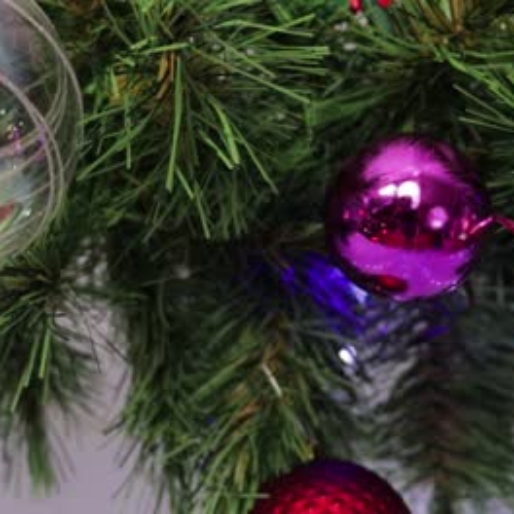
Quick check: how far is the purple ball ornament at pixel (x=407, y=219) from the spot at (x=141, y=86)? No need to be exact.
12 centimeters
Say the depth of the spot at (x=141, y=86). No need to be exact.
60 centimeters
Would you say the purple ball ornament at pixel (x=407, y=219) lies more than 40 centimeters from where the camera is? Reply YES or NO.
YES
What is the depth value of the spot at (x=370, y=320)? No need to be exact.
73 centimeters
